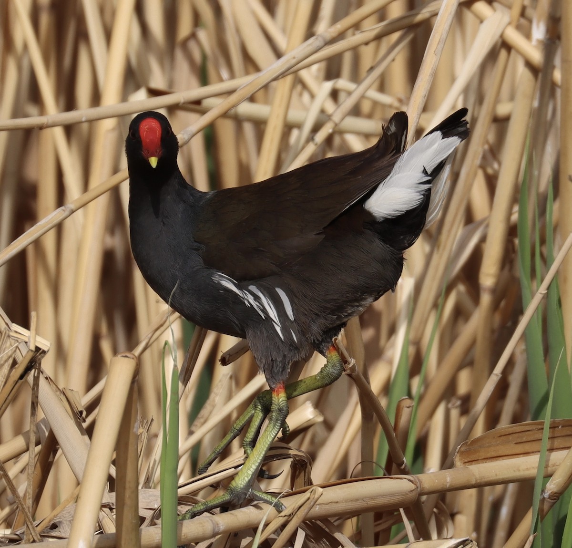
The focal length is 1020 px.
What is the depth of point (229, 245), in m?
0.533
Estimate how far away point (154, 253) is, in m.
0.537
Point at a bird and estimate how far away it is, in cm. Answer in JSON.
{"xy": [282, 254], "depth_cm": 52.6}
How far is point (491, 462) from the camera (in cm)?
45.7
